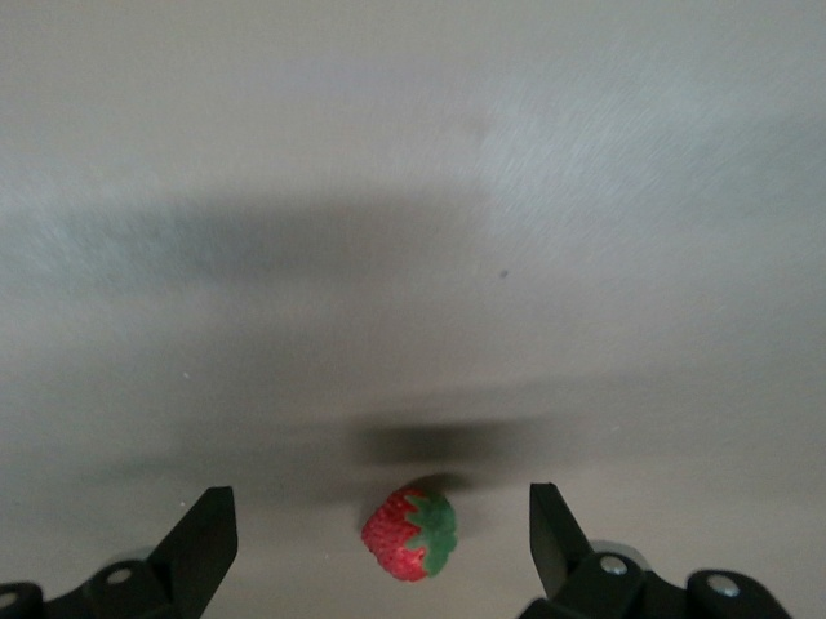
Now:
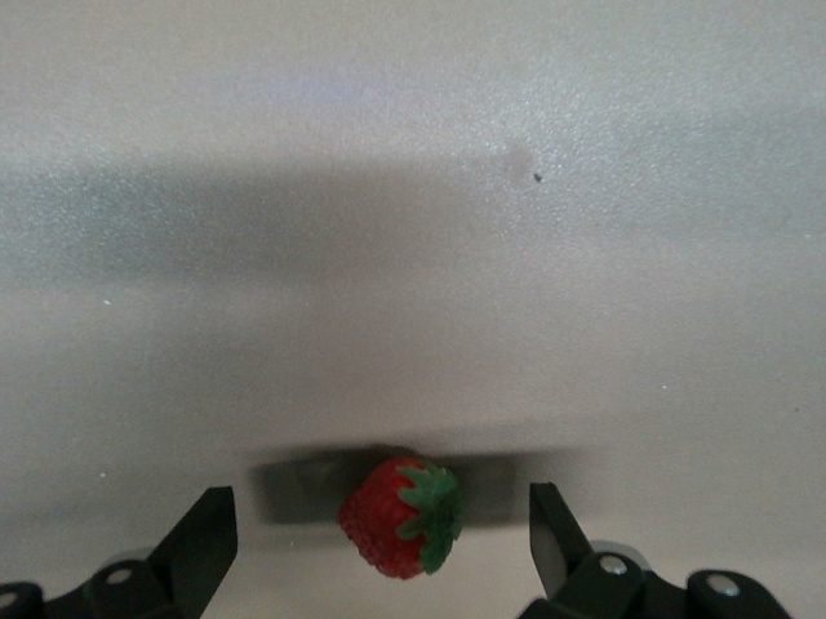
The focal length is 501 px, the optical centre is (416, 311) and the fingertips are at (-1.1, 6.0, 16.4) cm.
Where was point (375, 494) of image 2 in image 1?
[387, 518]
